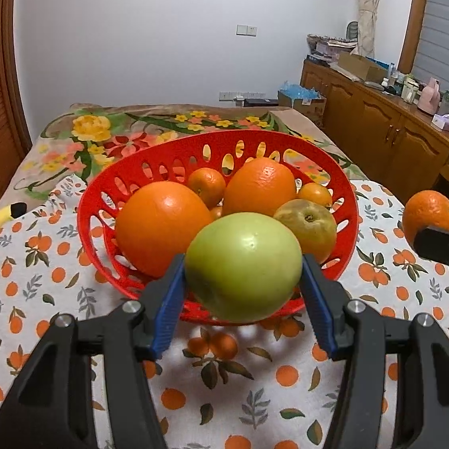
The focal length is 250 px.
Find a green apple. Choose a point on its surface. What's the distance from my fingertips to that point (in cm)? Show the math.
Where the fingertips would meet: pixel (245, 259), depth ~ 13.1 cm
Green apple: pixel (242, 266), depth ~ 8.8 cm
Forward = object depth - fingertip depth = 8.8 - 13.1 = -4.3 cm
Right of the fingertips ~ -0.1 cm
Down from the fingertips ~ -0.9 cm
Straight-line distance = sqrt(forward**2 + right**2 + down**2) = sqrt((-4.3)**2 + (-0.1)**2 + (-0.9)**2) = 4.4 cm
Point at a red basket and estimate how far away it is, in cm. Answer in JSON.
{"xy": [162, 162], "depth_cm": 27.5}
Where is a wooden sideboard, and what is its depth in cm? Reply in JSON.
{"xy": [392, 142], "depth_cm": 126.5}
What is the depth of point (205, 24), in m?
1.558
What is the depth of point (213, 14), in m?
1.518
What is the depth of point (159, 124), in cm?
108.1
